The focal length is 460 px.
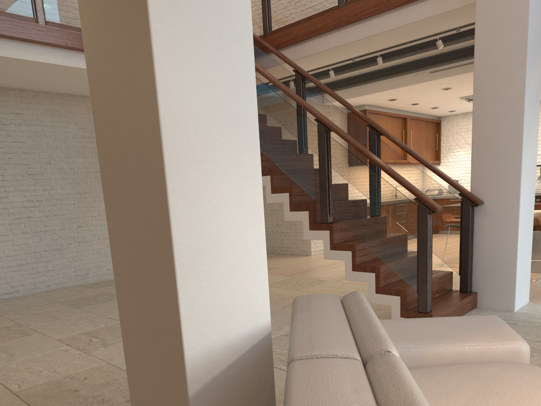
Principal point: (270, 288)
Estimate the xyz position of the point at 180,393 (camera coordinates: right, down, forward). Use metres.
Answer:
(-0.33, 0.38, 1.69)

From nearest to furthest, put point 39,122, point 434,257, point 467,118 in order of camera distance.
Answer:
point 39,122 → point 434,257 → point 467,118

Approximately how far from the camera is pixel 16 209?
6.50 metres

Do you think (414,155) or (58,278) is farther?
(58,278)

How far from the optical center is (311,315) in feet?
6.28

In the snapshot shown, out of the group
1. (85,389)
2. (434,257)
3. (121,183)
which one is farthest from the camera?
(434,257)

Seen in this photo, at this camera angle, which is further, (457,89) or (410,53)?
(457,89)

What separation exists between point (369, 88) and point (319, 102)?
315cm

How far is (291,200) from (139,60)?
3307 mm

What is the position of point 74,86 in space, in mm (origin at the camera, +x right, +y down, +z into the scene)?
(-2740, -2825, 6430)

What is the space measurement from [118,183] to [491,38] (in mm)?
3902

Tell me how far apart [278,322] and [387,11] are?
3483 mm

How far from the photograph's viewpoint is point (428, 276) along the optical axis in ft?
12.7

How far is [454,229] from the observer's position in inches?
180

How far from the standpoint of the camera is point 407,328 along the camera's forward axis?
2.42m

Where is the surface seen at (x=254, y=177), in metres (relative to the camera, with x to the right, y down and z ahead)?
(-0.06, -0.43, 1.79)

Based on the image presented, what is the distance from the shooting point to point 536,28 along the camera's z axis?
4.01 meters

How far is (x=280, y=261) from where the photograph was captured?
8.42 m

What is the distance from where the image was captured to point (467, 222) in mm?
4426

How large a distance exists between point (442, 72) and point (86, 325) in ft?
20.8

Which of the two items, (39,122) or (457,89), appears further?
(457,89)

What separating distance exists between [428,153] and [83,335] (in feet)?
31.0

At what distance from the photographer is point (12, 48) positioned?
5.04 metres
